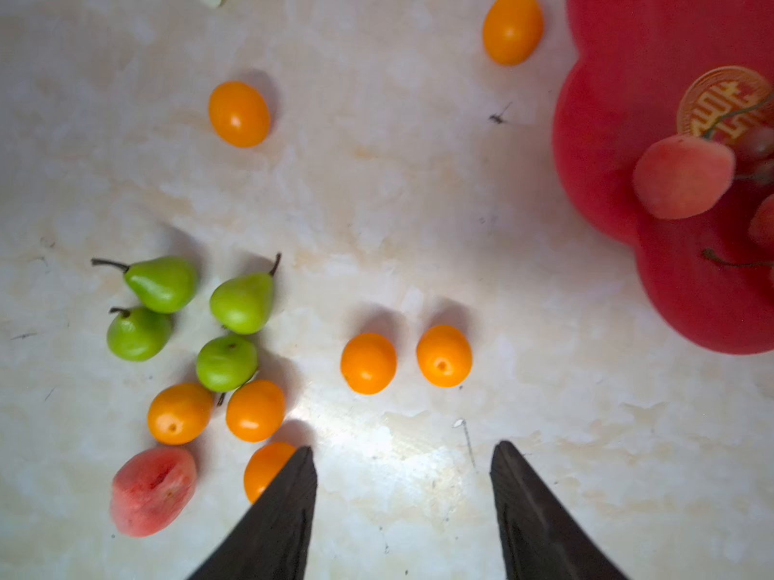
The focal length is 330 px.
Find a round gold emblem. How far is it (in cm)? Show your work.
Position in the image: (724, 100)
Edges: (684, 94), (773, 114)
Apparent span = √((773 − 684)² + (114 − 94)²) = 91 px
Real span ≈ 5.4 cm
Depth = focal length × real span / apparent span = 330 × 5.4 / 91 = 19.6 cm
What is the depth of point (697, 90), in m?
0.195
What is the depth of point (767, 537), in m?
0.206
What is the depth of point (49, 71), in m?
0.205
